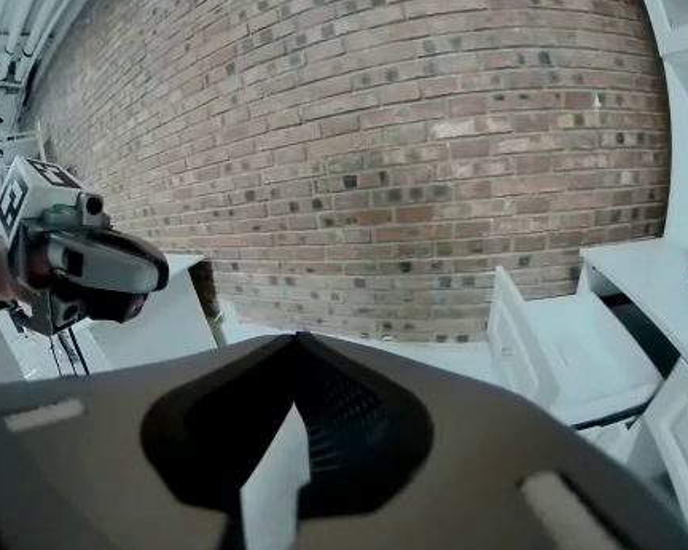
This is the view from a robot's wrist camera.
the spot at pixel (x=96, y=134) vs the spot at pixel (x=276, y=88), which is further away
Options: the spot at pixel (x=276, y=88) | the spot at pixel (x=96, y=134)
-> the spot at pixel (x=96, y=134)
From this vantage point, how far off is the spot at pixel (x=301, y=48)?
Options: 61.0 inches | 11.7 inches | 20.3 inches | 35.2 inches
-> 20.3 inches
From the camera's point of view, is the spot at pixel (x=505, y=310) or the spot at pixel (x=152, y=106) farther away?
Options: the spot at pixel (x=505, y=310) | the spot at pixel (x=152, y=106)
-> the spot at pixel (x=152, y=106)
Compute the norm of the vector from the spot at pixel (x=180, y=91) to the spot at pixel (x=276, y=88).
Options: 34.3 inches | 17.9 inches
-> 17.9 inches
